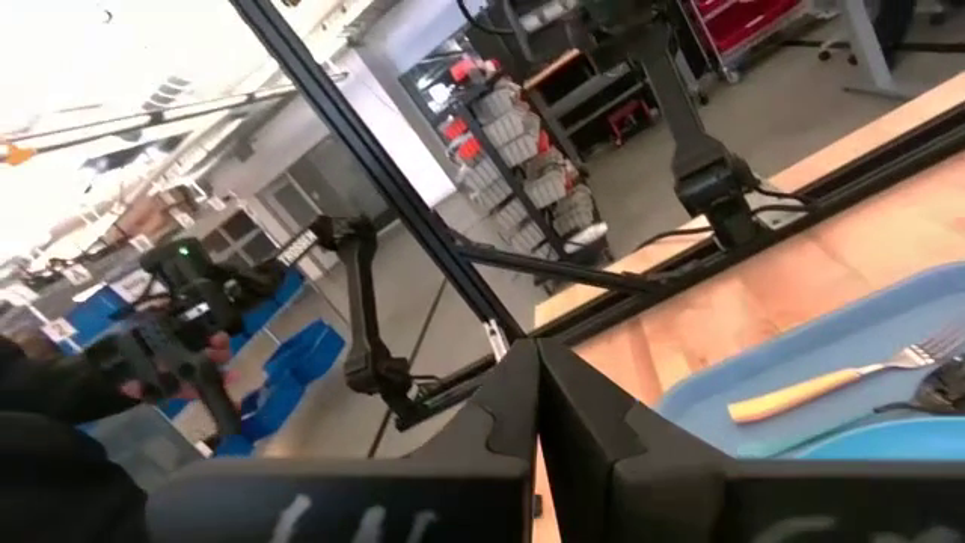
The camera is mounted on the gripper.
Only counting the approach direction, the plate @ (915, 438) is forward of the fingertip plane by 7.5 in.
I need to move sideways to line up with the plate @ (915, 438), and the move is 12.0 in right.
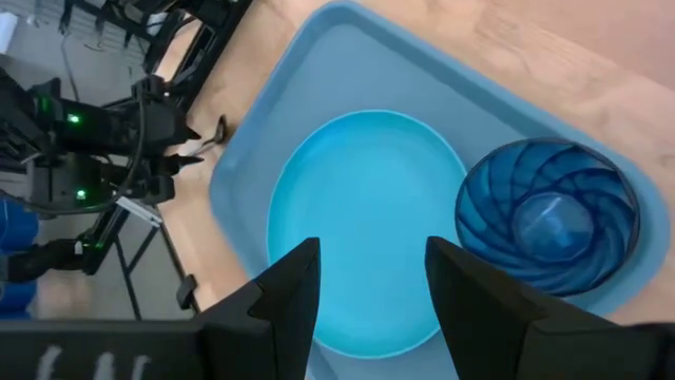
Only counting the approach direction, the tray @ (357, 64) is forward of the fingertip plane by 13.7 in.
I need to move sideways to line up with the plate @ (373, 173), and the move is 1.1 in right.
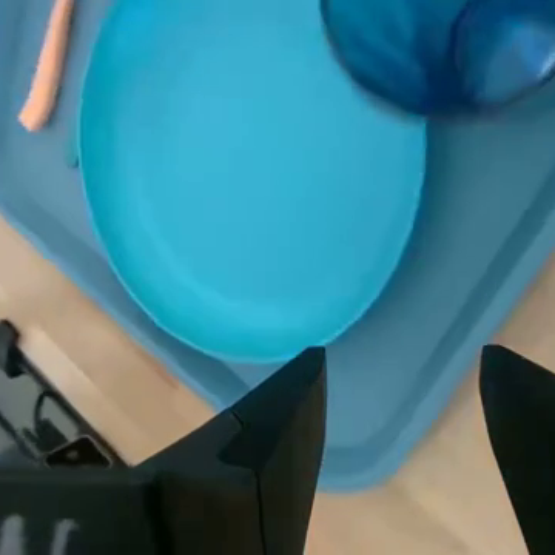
Only counting the approach direction, the tray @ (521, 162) is forward of the fingertip plane by 6.1 in.
I need to move sideways to line up with the tray, and the move is 2.9 in right.
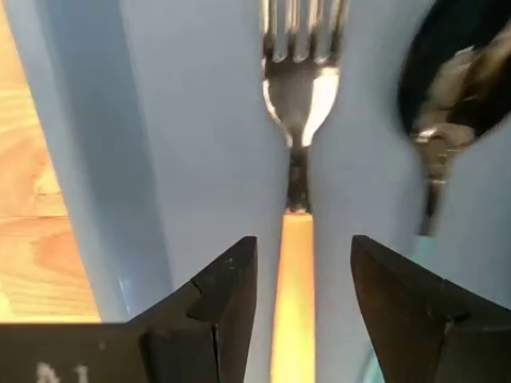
Only counting the approach direction, the fork is forward of the fingertip plane by 0.6 in.
